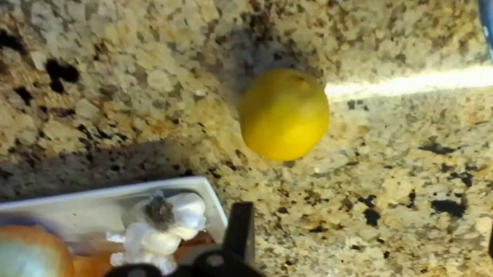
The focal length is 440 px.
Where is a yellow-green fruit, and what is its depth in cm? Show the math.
Pixel: (283, 108)
Edge pixels: (257, 153), (310, 76)
Size in the image = sqrt((310 - 257)^2 + (153 - 76)^2) = 93 px
Actual size ≈ 5.8 cm
Depth = focal length * actual size / size in the image = 440 * 5.8 / 93 = 27.4 cm
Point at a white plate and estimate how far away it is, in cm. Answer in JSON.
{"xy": [79, 214], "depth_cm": 38.2}
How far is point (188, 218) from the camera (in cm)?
32.3
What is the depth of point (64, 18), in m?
0.28
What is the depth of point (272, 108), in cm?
26.2
